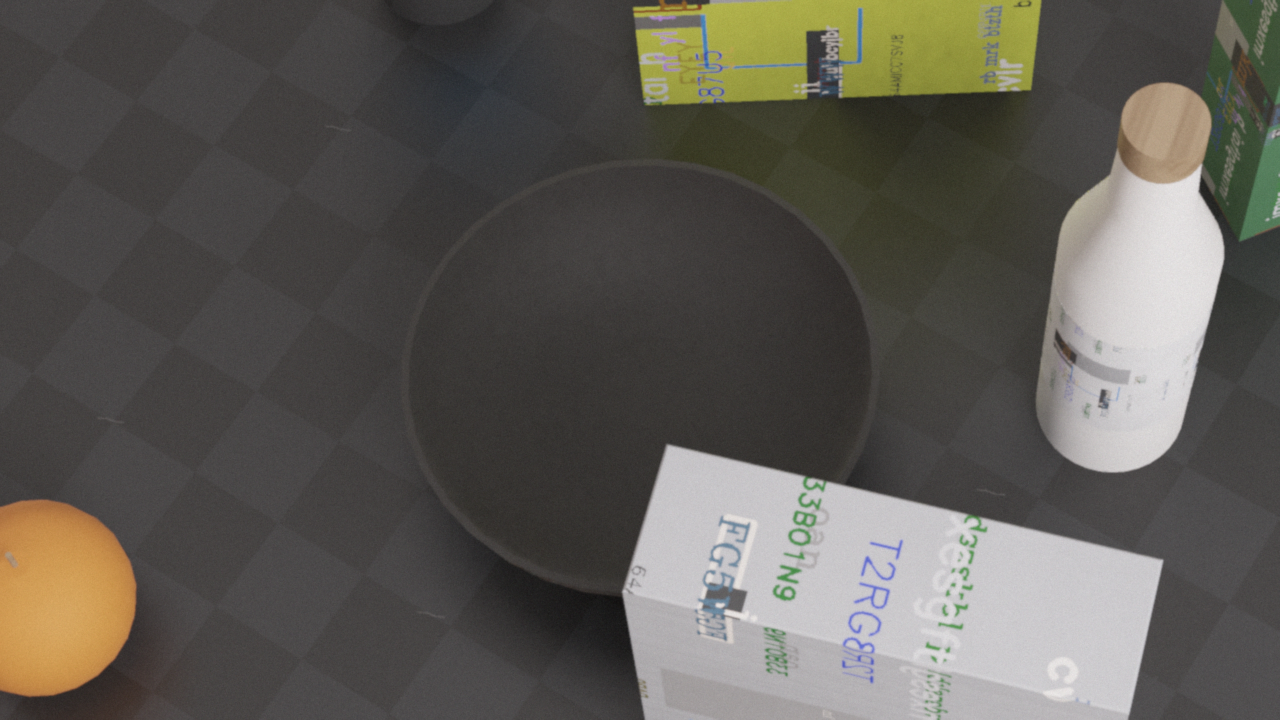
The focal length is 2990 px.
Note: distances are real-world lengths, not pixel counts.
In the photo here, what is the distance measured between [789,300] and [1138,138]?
0.806ft

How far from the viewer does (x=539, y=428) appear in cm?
122.6

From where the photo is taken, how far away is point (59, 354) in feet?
4.132

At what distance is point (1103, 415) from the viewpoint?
3.811 ft

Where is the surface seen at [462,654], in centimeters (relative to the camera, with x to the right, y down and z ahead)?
(-7.1, 11.7, 119.1)

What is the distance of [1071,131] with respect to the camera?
1277 millimetres

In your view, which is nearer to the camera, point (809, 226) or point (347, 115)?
point (809, 226)

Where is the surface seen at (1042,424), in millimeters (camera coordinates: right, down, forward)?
(163, 26, 1214)

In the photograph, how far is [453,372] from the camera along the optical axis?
3.988ft

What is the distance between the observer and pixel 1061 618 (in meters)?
0.965

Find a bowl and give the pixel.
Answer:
(629, 357)

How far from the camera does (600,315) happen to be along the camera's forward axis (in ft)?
4.087

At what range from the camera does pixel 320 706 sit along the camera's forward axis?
3.889 ft

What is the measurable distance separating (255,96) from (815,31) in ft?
0.823

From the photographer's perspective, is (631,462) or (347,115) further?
(347,115)

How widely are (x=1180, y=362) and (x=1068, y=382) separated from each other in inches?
1.87

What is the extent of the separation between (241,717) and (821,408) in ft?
0.860

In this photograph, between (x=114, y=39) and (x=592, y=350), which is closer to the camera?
(x=592, y=350)
